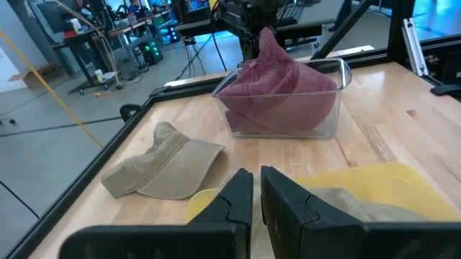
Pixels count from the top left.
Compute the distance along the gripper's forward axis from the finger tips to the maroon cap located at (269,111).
31.5 centimetres
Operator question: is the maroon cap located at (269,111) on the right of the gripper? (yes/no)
yes
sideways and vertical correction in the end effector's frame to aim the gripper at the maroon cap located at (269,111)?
right by 5.6 centimetres, down by 5.4 centimetres
